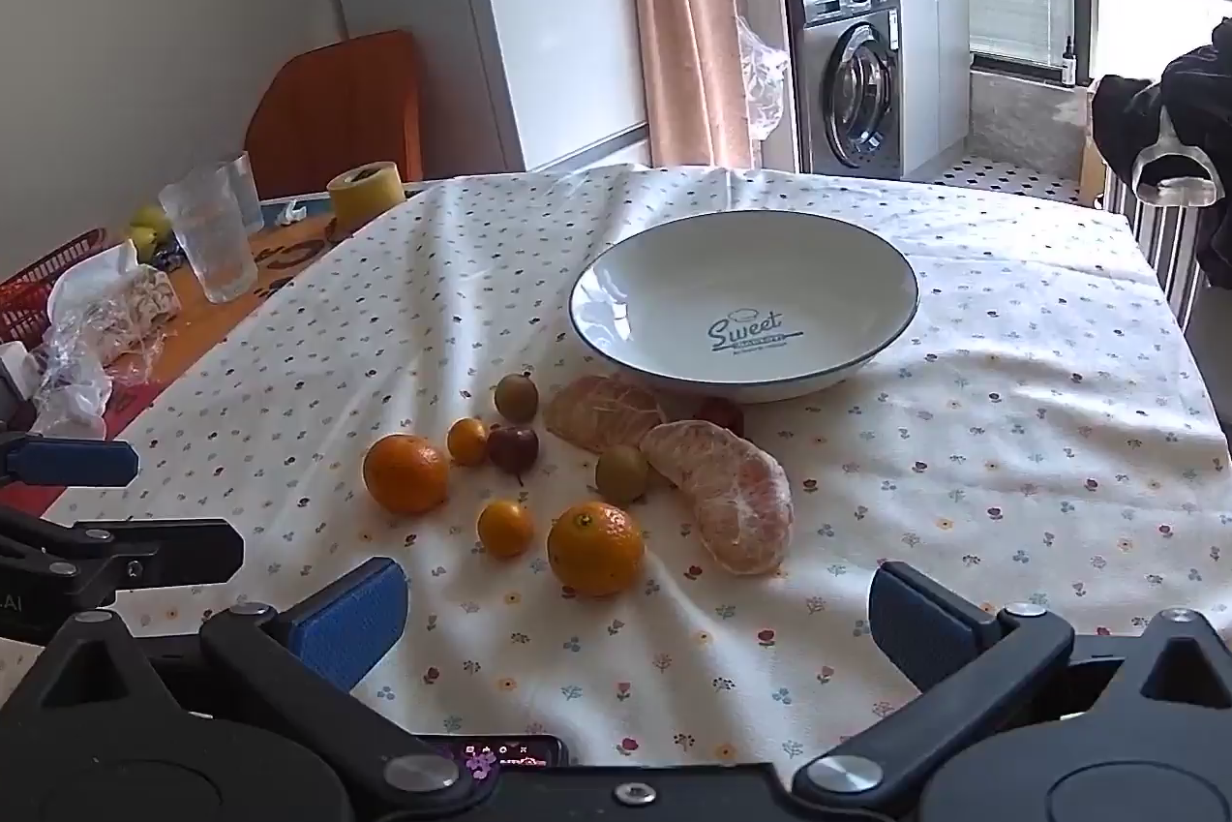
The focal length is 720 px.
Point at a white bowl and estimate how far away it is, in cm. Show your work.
Location: (735, 305)
Edge pixels: (570, 306), (916, 306)
Apparent size = 916 - 570 = 346 px
True size: about 20.1 cm
Distance = focal length * true size / apparent size = 720 * 20.1 / 346 = 41.8 cm
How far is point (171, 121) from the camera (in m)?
1.17
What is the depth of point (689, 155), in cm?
145.2
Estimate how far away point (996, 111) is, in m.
2.52
